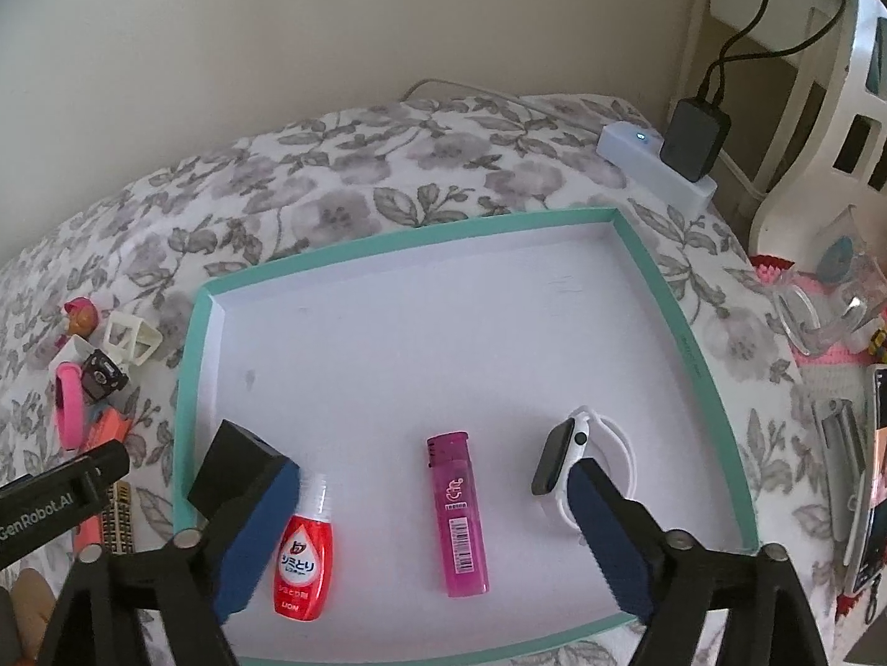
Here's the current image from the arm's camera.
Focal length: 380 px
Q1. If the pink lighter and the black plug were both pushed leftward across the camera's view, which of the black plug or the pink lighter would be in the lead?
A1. The pink lighter

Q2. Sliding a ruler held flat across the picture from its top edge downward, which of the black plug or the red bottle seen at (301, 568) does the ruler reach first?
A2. The black plug

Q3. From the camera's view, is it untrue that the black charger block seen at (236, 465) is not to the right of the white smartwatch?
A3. No

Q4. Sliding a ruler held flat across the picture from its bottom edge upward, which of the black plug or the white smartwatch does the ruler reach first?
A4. The white smartwatch

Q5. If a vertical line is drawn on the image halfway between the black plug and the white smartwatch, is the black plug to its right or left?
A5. Right

